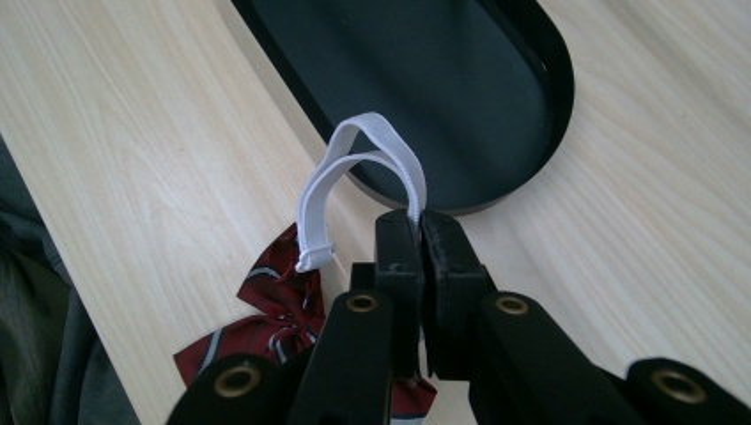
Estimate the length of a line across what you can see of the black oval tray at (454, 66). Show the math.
Physical size ≈ 17.3 cm
Opposite edges: (301, 106), (571, 106)
Apparent size = 571 - 301 = 270 px
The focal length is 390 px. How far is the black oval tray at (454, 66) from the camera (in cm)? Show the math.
Distance from the camera = focal length × physical size / apparent size = 390 × 17.3 / 270 = 25.0 cm
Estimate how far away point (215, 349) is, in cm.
22.8
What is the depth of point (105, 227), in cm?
25.3
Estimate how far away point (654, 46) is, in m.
0.259
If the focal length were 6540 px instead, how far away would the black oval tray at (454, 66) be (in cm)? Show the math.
Distance from the camera = focal length × physical size / apparent size = 6540 × 17.3 / 270 = 419.0 cm
